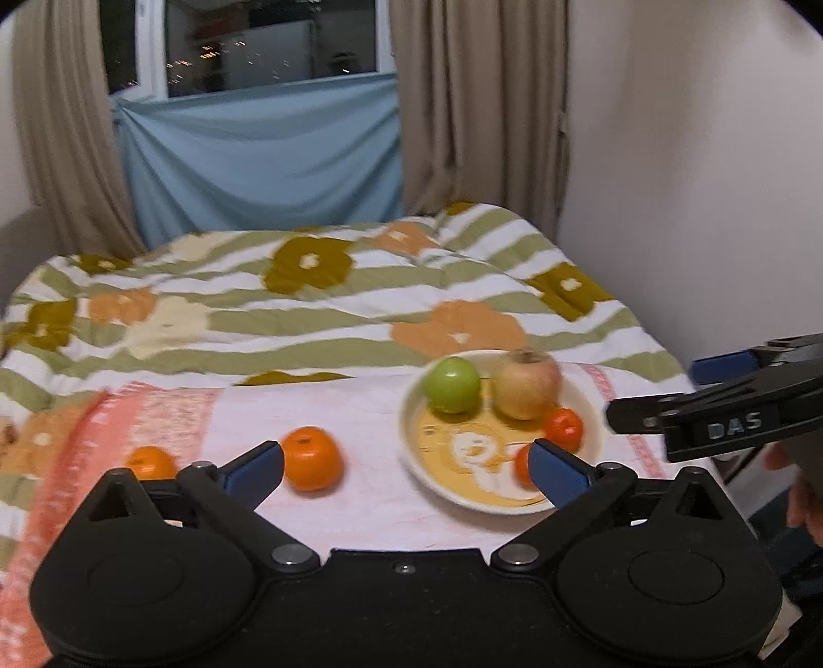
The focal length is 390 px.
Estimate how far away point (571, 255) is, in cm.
138.5
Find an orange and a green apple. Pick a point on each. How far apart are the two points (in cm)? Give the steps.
Orange: at (312, 453), depth ≈ 30.4 cm
Green apple: at (452, 384), depth ≈ 36.3 cm
Difference in the image plane ≈ 13.3 cm
Depth difference = 36.3 - 30.4 = 5.9 cm
Straight-line distance = √(difference in the image plane² + depth difference²) = √(13.3² + 5.9²) = 14.5 cm
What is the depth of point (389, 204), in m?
1.50
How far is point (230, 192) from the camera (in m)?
1.33
